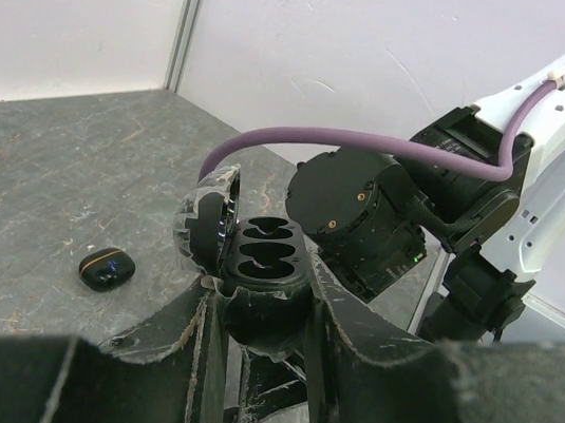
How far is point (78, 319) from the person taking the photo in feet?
1.264

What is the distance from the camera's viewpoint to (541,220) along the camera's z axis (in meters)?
0.439

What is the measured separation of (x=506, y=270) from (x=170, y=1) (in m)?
0.824

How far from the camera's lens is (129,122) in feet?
2.474

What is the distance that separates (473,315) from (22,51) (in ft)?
2.570

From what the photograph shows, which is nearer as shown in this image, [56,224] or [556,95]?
[556,95]

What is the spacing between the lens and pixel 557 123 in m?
0.287

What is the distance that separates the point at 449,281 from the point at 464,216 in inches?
10.62

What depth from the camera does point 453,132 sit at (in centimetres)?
29.8

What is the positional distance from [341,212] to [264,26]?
0.748 metres

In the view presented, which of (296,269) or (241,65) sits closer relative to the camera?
(296,269)

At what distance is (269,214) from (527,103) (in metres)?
0.436

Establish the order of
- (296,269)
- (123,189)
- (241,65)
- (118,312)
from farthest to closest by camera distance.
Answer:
(241,65) → (123,189) → (118,312) → (296,269)

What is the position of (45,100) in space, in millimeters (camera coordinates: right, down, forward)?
(-412, -193, 705)

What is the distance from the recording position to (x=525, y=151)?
0.895 feet

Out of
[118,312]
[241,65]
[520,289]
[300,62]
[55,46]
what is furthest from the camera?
[241,65]

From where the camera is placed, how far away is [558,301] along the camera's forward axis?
30.09 inches

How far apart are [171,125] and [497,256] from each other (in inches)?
24.32

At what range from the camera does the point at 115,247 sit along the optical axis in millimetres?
482

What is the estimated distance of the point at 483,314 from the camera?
0.481 meters

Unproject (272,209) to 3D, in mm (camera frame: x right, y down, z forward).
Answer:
(-16, -3, 693)

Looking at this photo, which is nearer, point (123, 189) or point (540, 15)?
point (123, 189)

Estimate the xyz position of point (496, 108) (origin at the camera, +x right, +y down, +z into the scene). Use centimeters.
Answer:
(15.5, -7.5, 30.2)
